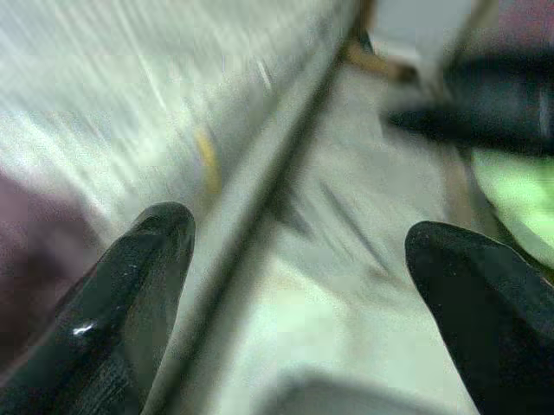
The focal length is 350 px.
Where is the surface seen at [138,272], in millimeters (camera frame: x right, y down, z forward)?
(-26, 12, 64)

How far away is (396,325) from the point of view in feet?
2.419

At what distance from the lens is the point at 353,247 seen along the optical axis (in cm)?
84.4

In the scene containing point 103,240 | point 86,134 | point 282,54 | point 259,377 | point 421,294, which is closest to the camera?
point 421,294

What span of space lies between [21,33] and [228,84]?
0.155 m

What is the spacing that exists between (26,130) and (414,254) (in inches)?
8.28

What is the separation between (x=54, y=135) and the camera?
0.650 ft

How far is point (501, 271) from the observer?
0.218ft

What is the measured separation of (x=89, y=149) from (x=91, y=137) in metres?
0.011

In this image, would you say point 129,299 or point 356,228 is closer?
point 129,299

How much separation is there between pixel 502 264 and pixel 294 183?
2.823 feet

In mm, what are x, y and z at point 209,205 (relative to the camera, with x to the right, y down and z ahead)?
(-56, -1, 285)

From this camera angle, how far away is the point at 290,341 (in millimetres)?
655

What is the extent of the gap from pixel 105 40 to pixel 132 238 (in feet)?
0.913

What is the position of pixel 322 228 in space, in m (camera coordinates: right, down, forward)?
(0.107, 0.055, 0.855)

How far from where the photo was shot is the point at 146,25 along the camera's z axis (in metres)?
0.325

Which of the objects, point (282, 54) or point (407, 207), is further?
point (407, 207)

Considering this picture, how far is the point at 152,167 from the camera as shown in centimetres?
20.8

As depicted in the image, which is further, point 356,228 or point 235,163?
point 356,228

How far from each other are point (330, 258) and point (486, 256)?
29.59 inches

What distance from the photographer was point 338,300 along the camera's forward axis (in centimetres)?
74.8

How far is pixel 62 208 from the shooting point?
0.542 ft

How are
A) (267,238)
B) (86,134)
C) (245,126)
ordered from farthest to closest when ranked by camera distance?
(267,238) → (245,126) → (86,134)
